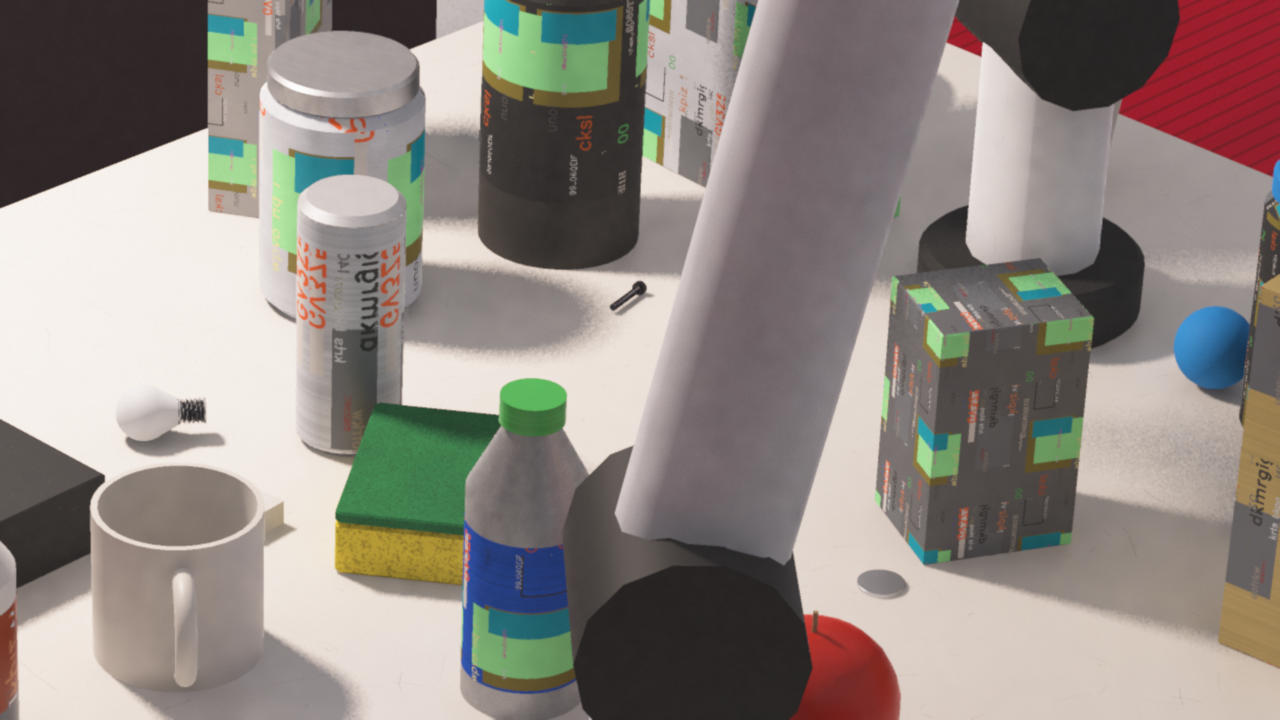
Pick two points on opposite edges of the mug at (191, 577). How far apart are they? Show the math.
Physical size ≈ 7.8 cm
Edge pixels: (91, 577), (263, 577)
Size in pixels = 263 - 91 = 172 px
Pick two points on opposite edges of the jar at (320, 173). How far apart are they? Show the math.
Physical size ≈ 8.5 cm
Edge pixels: (259, 173), (423, 175)
Size in pixels = √((423 - 259)² + (175 - 173)²) = 164 px
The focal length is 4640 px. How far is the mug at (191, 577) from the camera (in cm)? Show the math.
Distance = focal length · physical size / size in pixels = 4640 · 7.8 / 172 = 210.4 cm
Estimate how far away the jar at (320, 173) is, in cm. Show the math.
Distance = focal length · physical size / size in pixels = 4640 · 8.5 / 164 = 240.5 cm
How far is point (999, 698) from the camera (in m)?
2.133
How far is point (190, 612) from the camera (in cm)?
205.5
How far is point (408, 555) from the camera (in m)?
2.194
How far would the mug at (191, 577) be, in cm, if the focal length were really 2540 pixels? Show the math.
Distance = focal length · physical size / size in pixels = 2540 · 7.8 / 172 = 115.2 cm
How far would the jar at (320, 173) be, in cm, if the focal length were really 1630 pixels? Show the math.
Distance = focal length · physical size / size in pixels = 1630 · 8.5 / 164 = 84.5 cm
